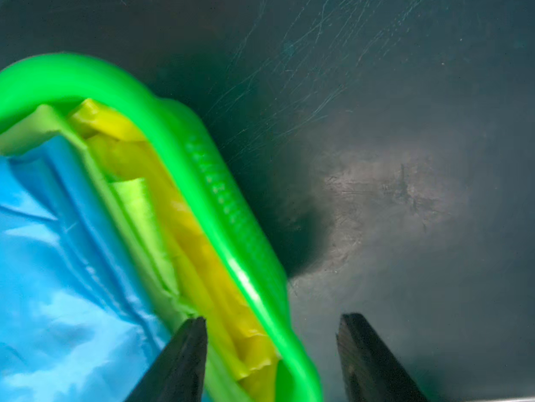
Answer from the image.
Q1. What's the distance from my viewpoint to the green basket at (61, 78)? I need it in inches.
A1. 5.2 inches

Q2. Looking at the gripper, is the green basket at (61, 78) off to its left or its right?
A2. Left

Q3. Where's the blue fabric at (10, 333) relative to the claw, left or right?
A3. Left

Q4. How far should I advance the hand so its fingertips are level with the blue fabric at (10, 333)? I need it in inches.
A4. 1.3 inches

